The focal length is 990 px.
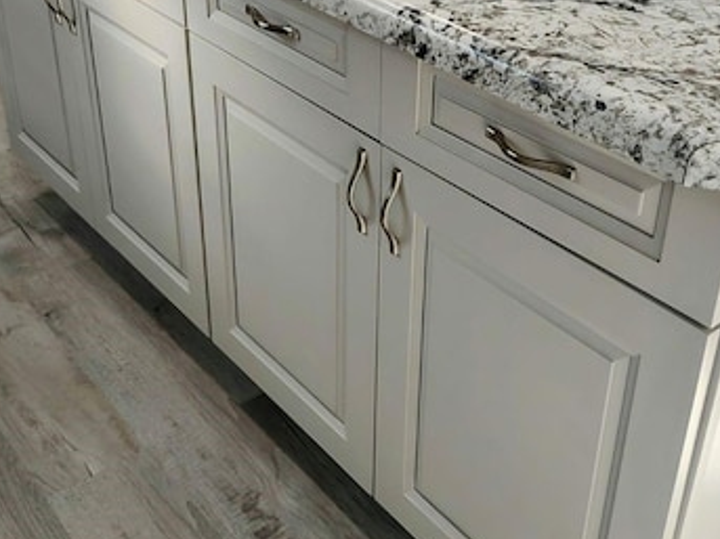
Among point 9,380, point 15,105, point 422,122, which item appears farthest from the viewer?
point 15,105

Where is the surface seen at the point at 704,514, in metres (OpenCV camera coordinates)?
(0.38, 0.27, 1.10)

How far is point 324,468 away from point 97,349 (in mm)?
593

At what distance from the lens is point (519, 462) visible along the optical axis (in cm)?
124

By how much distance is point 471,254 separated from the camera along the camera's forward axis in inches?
45.6

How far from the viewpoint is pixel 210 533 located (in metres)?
1.69

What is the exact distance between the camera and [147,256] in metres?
2.03

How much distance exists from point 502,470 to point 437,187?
1.25ft

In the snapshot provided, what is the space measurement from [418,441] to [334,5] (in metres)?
0.64

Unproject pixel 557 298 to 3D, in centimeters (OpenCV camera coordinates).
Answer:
(21, 3, 106)

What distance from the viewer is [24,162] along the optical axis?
2.57 metres

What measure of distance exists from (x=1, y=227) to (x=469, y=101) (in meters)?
1.74

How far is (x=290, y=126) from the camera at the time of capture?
4.62 ft

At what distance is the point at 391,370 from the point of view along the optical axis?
1.40 meters

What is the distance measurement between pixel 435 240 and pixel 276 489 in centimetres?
73

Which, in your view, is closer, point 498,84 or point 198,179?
point 498,84

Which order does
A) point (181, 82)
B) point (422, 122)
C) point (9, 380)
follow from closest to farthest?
point (422, 122)
point (181, 82)
point (9, 380)

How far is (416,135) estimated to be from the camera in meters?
1.17

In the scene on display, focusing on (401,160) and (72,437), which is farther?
(72,437)

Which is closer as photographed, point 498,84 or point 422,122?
point 498,84

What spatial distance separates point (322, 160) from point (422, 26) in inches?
15.0

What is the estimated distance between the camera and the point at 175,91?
1.67 metres

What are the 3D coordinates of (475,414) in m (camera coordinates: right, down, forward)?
(0.15, 0.18, 1.28)
